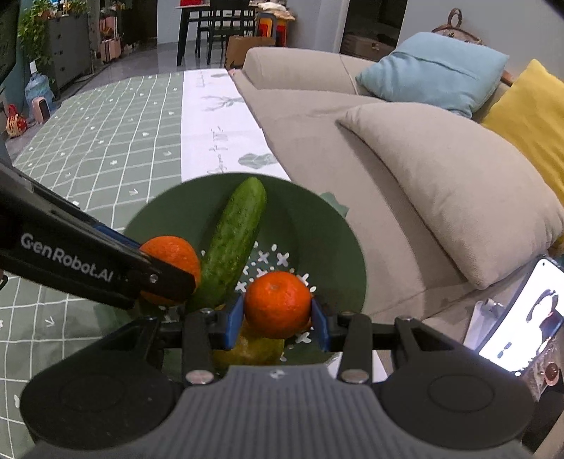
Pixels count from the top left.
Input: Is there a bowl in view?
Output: yes
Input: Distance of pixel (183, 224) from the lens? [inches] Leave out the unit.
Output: 10
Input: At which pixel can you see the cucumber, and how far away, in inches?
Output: (233, 244), 9 inches
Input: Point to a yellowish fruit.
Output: (254, 350)
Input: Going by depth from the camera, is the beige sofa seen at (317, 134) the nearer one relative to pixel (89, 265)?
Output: no
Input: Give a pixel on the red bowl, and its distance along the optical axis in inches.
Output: not in frame
